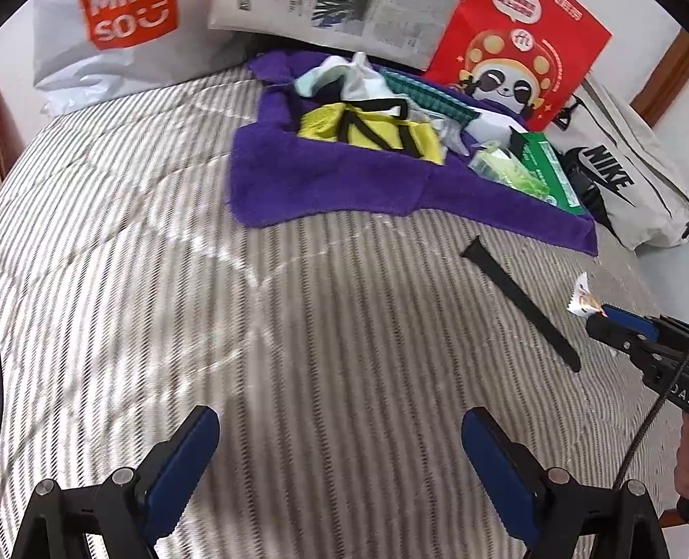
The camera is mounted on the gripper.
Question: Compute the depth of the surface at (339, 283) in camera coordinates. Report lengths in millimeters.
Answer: In camera coordinates, the surface at (339, 283) has a depth of 169 millimeters.

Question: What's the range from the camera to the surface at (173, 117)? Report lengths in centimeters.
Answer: In this image, the depth of the surface at (173, 117) is roughly 22.0 centimeters.

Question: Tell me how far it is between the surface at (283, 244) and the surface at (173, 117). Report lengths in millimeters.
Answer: The vector from the surface at (283, 244) to the surface at (173, 117) has a length of 176 millimeters.

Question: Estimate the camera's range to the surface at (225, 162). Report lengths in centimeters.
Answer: The surface at (225, 162) sits 20.1 centimeters from the camera.

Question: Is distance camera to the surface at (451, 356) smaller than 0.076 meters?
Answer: no

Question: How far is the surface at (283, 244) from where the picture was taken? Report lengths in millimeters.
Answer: The surface at (283, 244) is at a depth of 174 millimeters.

